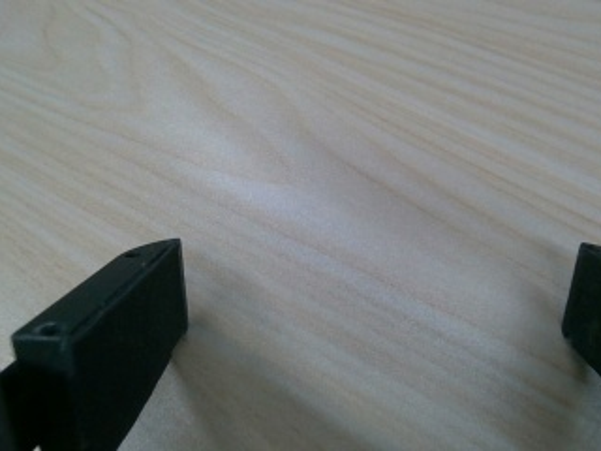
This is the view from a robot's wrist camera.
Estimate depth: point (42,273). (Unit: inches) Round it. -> 4 inches, roughly.
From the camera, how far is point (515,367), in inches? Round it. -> Somewhere near 4 inches.
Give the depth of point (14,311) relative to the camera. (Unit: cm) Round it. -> I'd say 11 centimeters.
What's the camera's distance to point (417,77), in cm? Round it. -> Point (417,77) sits about 13 centimeters away.
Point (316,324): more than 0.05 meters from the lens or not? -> yep
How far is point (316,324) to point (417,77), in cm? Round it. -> Looks like 9 centimeters.
